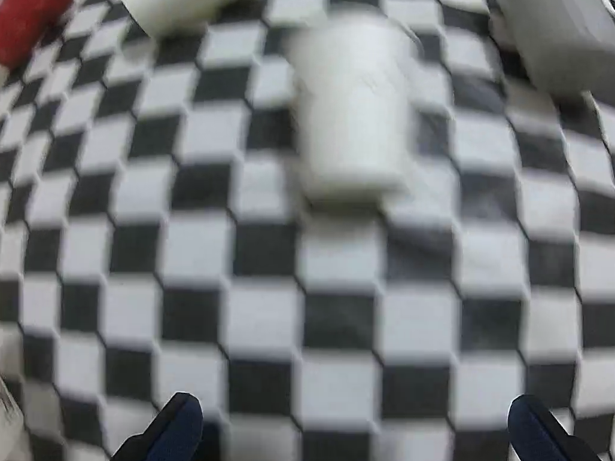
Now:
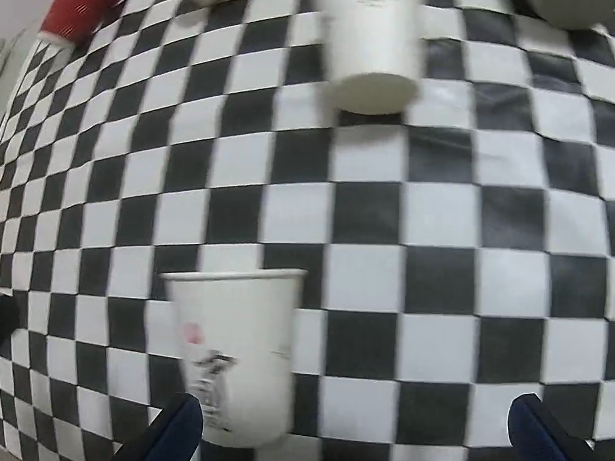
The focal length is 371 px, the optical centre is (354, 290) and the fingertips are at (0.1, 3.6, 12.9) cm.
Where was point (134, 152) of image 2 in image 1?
[72, 223]
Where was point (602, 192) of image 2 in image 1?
[580, 293]
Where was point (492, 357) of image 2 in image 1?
out of view
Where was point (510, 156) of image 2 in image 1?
[492, 259]
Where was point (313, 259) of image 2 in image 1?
[280, 377]
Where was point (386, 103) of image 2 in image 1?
[366, 199]
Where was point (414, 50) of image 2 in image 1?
[403, 138]
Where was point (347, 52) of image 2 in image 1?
[329, 141]
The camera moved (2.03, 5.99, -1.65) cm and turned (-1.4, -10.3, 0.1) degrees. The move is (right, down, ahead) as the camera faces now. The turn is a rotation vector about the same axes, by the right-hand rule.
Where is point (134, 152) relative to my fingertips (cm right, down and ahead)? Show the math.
Match in image 1: (72, 223)
Lens distortion: too large to triangulate
Depth by eye ≈ 24.3 cm
Right of the camera ≈ -17.5 cm
Down from the camera ≈ -11.0 cm
Offset = (right, down, depth) - fingertips = (-17.5, -11.0, 24.3) - (0.1, 3.6, 12.9) = (-17.6, -14.6, 11.4) cm
Between the fingers? no
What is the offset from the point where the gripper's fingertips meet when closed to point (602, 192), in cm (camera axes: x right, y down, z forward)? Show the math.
Match in image 1: (580, 293)
Lens distortion: too large to triangulate
Depth by eye ≈ 19.4 cm
Right of the camera ≈ 16.1 cm
Down from the camera ≈ -6.3 cm
Offset = (right, down, depth) - fingertips = (16.1, -6.3, 19.4) - (0.1, 3.6, 12.9) = (16.0, -9.9, 6.5) cm
Between the fingers? no
